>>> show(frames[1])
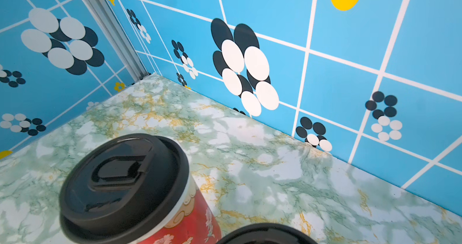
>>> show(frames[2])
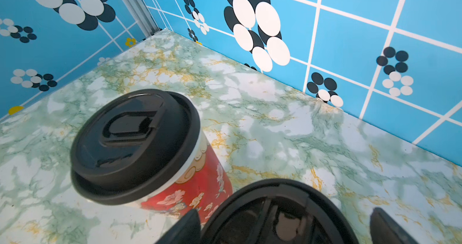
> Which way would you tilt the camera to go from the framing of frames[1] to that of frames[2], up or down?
down
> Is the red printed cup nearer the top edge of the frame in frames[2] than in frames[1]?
yes
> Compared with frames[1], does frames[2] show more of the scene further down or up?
down
